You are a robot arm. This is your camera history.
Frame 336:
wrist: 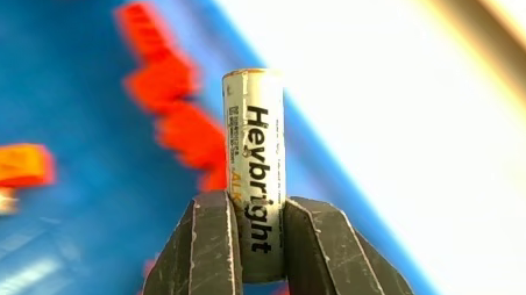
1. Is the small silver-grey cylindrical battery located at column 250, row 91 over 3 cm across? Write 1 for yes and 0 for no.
0
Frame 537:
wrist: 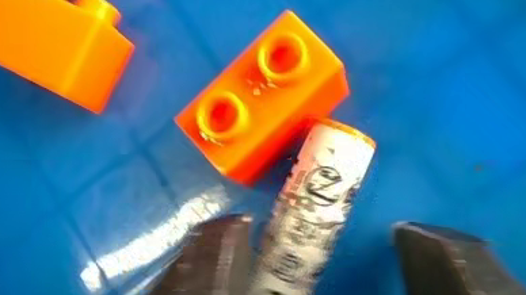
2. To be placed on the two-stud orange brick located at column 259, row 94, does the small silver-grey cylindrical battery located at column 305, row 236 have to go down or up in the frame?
Up
